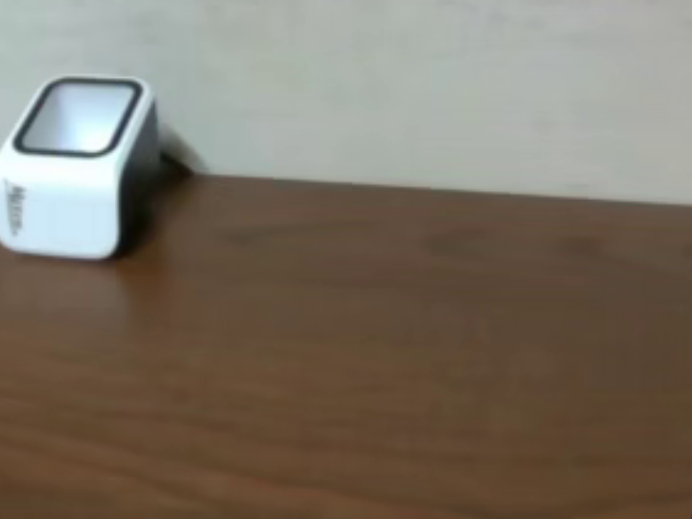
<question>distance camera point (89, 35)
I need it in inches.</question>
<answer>23.3 in.</answer>
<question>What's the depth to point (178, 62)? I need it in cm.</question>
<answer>59.5 cm.</answer>
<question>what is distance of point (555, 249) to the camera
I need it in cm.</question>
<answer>54.0 cm.</answer>
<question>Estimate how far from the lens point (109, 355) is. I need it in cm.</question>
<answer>41.5 cm.</answer>
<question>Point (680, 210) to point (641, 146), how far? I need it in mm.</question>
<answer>56 mm.</answer>
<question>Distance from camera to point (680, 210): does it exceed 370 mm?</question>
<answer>Yes.</answer>
